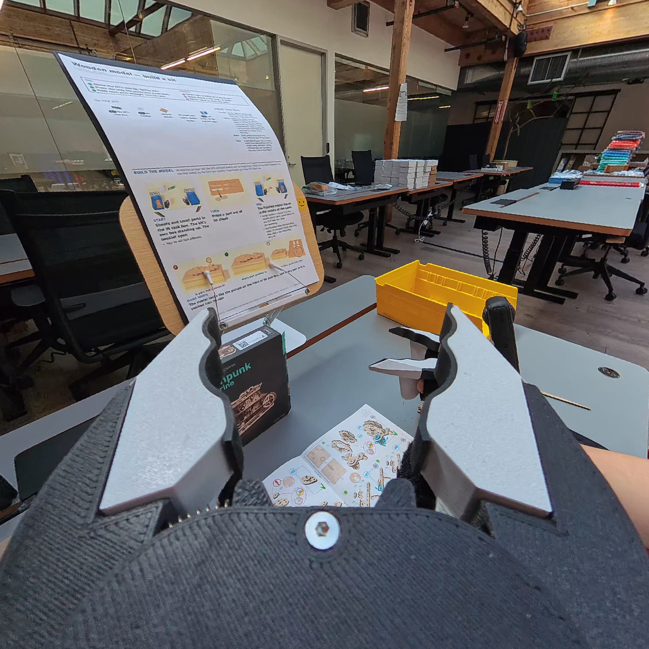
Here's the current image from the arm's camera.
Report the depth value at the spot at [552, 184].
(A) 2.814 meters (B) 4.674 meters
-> (A) 2.814 meters
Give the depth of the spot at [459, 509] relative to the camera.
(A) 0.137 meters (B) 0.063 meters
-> (B) 0.063 meters
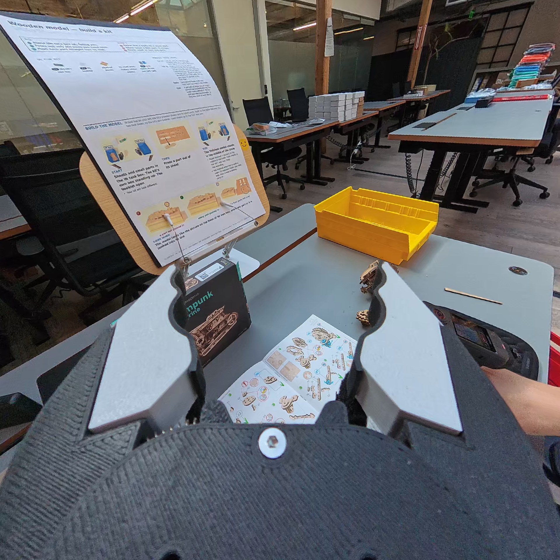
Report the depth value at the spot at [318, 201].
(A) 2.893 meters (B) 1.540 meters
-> (A) 2.893 meters
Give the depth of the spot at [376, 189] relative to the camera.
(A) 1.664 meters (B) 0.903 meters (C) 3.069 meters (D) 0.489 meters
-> (C) 3.069 meters
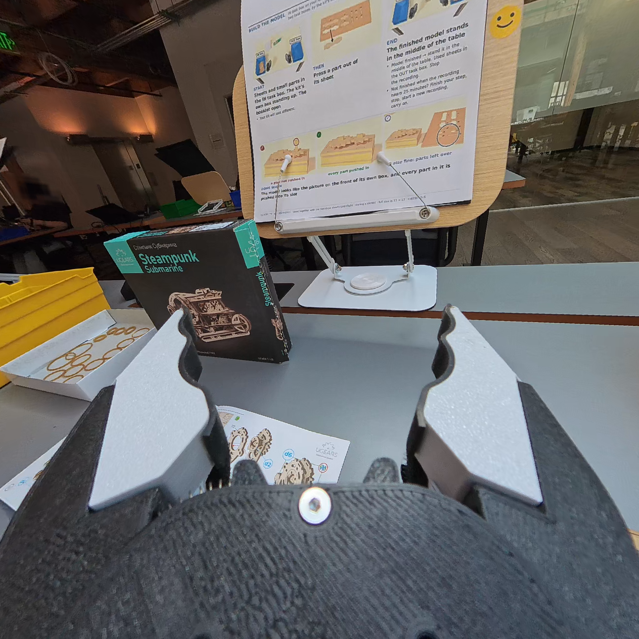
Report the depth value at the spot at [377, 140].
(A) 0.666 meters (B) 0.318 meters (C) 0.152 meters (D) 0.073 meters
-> (B) 0.318 meters
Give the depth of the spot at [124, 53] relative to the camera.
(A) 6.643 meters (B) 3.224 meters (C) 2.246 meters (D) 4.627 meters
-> (D) 4.627 meters
